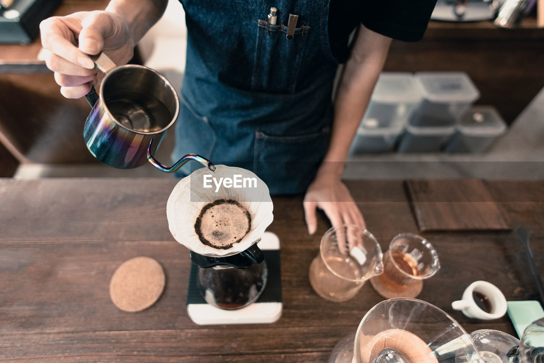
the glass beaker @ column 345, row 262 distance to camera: 56.4 cm
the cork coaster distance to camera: 52.5 cm
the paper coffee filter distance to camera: 44.7 cm
